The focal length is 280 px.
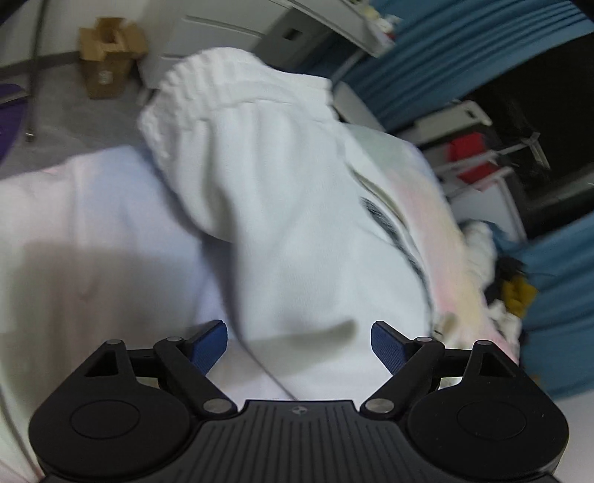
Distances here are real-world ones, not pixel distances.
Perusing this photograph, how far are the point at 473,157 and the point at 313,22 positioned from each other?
1.361m

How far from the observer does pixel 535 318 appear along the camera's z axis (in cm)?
140.2

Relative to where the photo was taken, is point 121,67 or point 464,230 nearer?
point 121,67

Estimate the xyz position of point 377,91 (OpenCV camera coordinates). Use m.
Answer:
(0.524, -1.154, 1.606)

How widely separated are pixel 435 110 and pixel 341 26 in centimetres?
81.3

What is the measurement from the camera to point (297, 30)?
54.80 inches

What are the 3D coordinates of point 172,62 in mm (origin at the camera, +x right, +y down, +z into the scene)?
(-500, -761, 784)

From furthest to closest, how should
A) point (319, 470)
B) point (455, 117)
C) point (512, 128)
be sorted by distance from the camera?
point (512, 128)
point (455, 117)
point (319, 470)

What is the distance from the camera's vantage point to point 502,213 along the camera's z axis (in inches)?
57.52

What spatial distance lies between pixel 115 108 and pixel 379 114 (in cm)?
158.9

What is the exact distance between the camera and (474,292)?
24.94 inches

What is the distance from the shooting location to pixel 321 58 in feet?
5.354

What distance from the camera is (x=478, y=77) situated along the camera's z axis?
118.7 centimetres

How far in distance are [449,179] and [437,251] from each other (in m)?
1.297

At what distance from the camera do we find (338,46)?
1.539 m

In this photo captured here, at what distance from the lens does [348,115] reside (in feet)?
3.672

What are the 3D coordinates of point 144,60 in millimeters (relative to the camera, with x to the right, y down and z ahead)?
(-627, -796, 758)

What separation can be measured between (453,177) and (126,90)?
1817 mm

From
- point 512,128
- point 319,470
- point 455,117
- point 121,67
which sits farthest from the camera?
point 512,128

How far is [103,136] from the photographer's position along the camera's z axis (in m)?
0.743

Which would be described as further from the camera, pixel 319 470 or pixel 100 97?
pixel 100 97

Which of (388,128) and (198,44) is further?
(388,128)

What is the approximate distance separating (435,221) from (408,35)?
170.4 cm
